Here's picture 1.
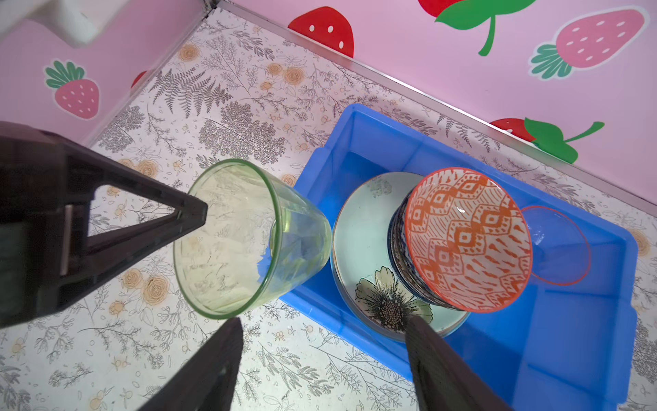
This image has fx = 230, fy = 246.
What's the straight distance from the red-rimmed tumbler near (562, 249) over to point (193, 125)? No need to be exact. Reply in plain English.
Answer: Between the red-rimmed tumbler near (562, 249) and point (193, 125), the distance is 60 centimeters.
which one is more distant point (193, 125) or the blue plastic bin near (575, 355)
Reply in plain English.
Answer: Of point (193, 125) and the blue plastic bin near (575, 355), the one farther from the camera is point (193, 125).
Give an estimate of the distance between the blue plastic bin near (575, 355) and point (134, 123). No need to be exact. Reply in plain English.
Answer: Taking depth into account, the blue plastic bin near (575, 355) and point (134, 123) are 70 centimeters apart.
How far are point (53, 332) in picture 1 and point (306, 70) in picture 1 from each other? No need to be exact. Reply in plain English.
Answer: The segment joining point (53, 332) in picture 1 and point (306, 70) in picture 1 has a length of 55 centimeters.
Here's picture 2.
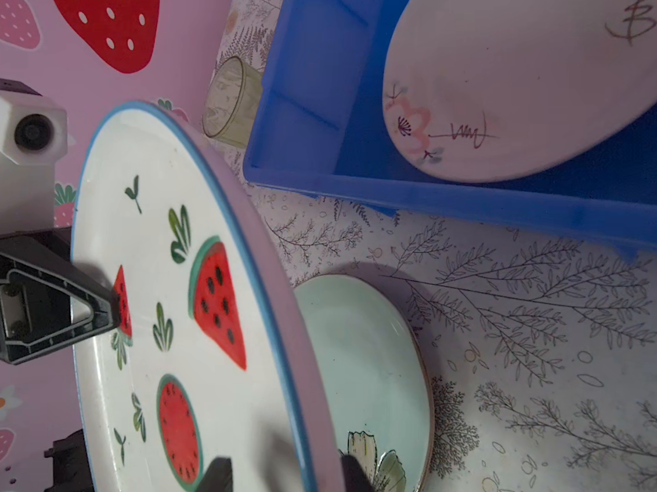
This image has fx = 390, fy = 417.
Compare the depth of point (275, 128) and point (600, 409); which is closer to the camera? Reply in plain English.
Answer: Depth-wise, of point (275, 128) and point (600, 409), the nearer is point (600, 409).
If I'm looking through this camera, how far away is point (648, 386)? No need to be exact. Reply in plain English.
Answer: Relative to the camera, point (648, 386) sits at a depth of 21 centimeters.
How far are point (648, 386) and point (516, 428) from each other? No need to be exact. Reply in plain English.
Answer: The vector from point (648, 386) to point (516, 428) has a length of 7 centimeters.
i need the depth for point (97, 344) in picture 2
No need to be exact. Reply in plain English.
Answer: From the lens, point (97, 344) in picture 2 is about 21 centimeters away.
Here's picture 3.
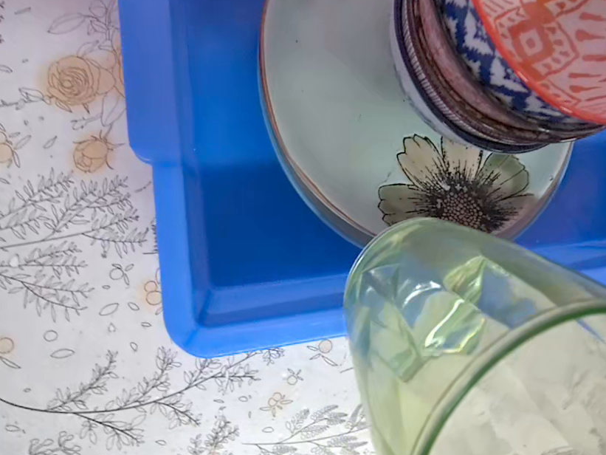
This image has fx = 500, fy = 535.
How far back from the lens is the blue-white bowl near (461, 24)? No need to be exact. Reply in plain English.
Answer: Seen from the camera, the blue-white bowl near (461, 24) lies at a depth of 17 centimeters.
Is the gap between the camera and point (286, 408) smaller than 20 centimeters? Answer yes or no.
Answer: no
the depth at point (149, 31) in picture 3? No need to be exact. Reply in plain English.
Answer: By my estimate, point (149, 31) in picture 3 is 21 centimeters from the camera.
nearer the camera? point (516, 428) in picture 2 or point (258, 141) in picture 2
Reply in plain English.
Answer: Weighing point (516, 428) in picture 2 against point (258, 141) in picture 2 for camera distance, the nearer is point (516, 428) in picture 2.
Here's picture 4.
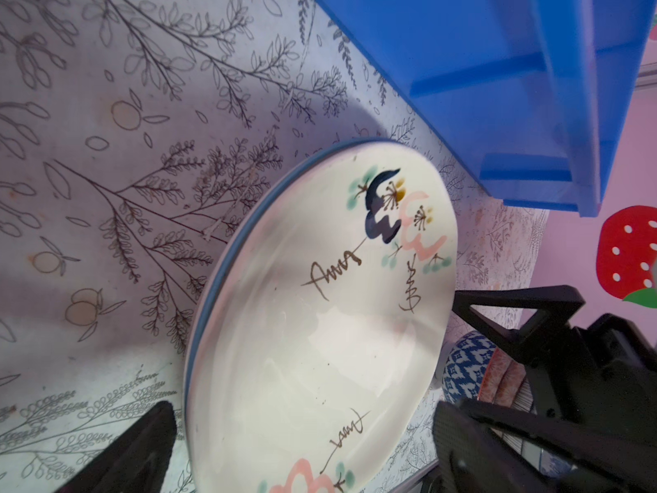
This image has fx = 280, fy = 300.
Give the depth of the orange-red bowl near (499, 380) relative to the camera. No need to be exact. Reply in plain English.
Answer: The orange-red bowl near (499, 380) lies at roughly 27 centimeters from the camera.
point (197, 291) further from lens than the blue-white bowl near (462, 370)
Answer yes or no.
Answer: no
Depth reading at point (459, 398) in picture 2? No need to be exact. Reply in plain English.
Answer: Along the camera's viewing axis, point (459, 398) in picture 2 is 27 centimeters out.
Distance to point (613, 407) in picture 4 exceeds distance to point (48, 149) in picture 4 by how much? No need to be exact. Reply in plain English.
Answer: The depth gap between point (48, 149) in picture 4 and the farther point (613, 407) in picture 4 is 8 centimeters.
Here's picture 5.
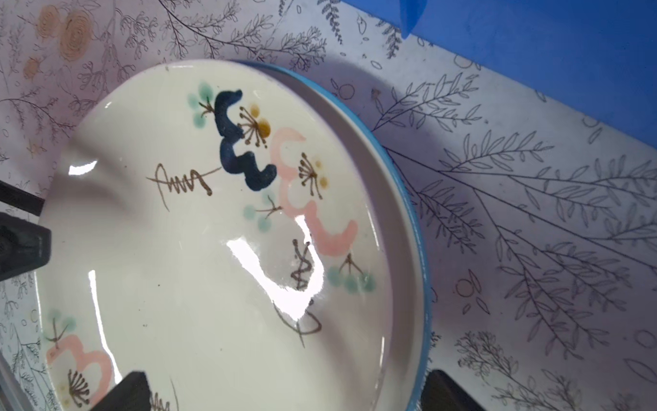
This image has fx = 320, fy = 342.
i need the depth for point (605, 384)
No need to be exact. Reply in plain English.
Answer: Point (605, 384) lies at roughly 14 centimeters from the camera.
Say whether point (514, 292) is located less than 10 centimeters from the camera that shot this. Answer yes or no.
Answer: no
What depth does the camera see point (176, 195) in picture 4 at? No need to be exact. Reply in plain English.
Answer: The camera sees point (176, 195) in picture 4 at a depth of 11 centimeters.
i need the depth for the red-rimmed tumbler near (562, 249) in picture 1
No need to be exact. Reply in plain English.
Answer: The red-rimmed tumbler near (562, 249) in picture 1 sits 32 centimeters from the camera.
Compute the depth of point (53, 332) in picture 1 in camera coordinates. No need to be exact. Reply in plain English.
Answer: Point (53, 332) in picture 1 sits 32 centimeters from the camera.
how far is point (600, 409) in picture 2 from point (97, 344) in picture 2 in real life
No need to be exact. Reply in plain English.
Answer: The distance separating point (97, 344) in picture 2 and point (600, 409) in picture 2 is roughly 27 centimeters.
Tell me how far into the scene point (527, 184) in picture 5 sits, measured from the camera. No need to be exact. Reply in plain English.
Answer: Along the camera's viewing axis, point (527, 184) in picture 5 is 15 centimeters out.
